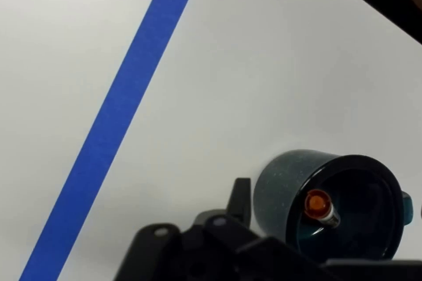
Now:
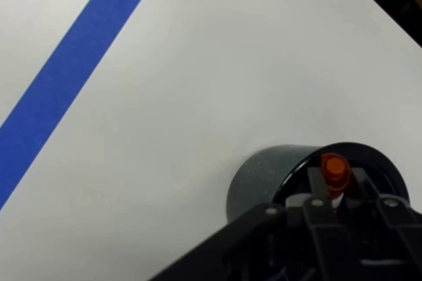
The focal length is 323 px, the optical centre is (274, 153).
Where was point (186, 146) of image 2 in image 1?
[220, 155]
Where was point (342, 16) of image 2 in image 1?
[342, 25]
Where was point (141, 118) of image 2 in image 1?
[183, 137]
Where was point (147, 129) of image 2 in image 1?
[188, 145]
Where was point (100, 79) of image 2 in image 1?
[148, 110]
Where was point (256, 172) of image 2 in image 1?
[279, 173]
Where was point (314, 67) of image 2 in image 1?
[321, 74]
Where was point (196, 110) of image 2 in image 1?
[225, 125]
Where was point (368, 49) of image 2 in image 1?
[367, 50]
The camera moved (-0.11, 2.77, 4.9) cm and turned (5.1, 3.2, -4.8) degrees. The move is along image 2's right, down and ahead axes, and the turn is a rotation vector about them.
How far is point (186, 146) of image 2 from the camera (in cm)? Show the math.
Same point in image 1: (220, 155)
Lens distortion: small
With the camera's turn undone = (220, 155) rotated by (-5.1, -3.2, 4.8) degrees = (200, 179)
Parallax in y = 179 − 146 = 33 px
Pixels from centre = 179 − 153 = 26 px
Depth = (focal length × move down − pixels from centre × move ahead) ÷ parallax = (323 × 2.77 − 26 × 4.9) ÷ 33 = (894.71 − 127.4) ÷ 33 = 767.31 ÷ 33 = 23.3 cm
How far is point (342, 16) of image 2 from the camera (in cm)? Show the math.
Same point in image 1: (342, 25)
Lens distortion: small
With the camera's turn undone = (342, 25) rotated by (-5.1, -3.2, 4.8) degrees = (330, 63)
Parallax in y = 63 − 16 = 47 px
Pixels from centre = 63 − 153 = -90 px
Depth = (focal length × move down − pixels from centre × move ahead) ÷ parallax = (323 × 2.77 − (-90) × 4.9) ÷ 47 = (894.71 − (-441)) ÷ 47 = 1335.71 ÷ 47 = 28.4 cm
